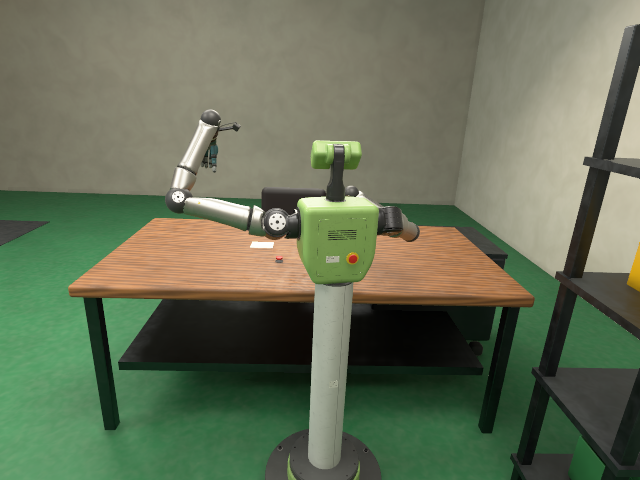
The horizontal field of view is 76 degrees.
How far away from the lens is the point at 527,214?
193.11 inches

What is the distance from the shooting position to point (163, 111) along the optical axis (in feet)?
21.741

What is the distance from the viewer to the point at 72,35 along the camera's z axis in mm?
6232

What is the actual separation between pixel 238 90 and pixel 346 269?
578.5 cm

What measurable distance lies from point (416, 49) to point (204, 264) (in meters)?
5.716

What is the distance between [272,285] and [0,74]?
7.052 metres

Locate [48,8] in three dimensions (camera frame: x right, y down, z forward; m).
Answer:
(-4.024, -3.431, 6.106)

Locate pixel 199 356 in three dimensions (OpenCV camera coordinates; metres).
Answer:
(-0.638, 0.617, 2.183)

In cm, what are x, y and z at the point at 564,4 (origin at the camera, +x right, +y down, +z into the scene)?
(255.9, -246.5, 431.2)

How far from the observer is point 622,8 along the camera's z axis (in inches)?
138.29

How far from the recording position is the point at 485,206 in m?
6.041

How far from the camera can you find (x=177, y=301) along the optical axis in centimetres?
274.6

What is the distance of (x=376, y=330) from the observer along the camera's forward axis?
2504mm

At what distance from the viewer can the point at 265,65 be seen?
645.2 cm

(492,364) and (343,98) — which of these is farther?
(343,98)

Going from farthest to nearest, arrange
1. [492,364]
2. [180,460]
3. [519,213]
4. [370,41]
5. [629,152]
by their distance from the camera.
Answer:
[370,41] > [519,213] > [629,152] > [492,364] > [180,460]

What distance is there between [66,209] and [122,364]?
15.966ft

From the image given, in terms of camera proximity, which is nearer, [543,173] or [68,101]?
[543,173]

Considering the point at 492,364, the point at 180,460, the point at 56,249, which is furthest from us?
the point at 56,249

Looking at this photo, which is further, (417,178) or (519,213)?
(417,178)

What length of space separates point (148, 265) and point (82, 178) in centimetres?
587.8

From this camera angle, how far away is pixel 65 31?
20.378ft

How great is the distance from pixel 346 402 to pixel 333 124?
520.1 centimetres
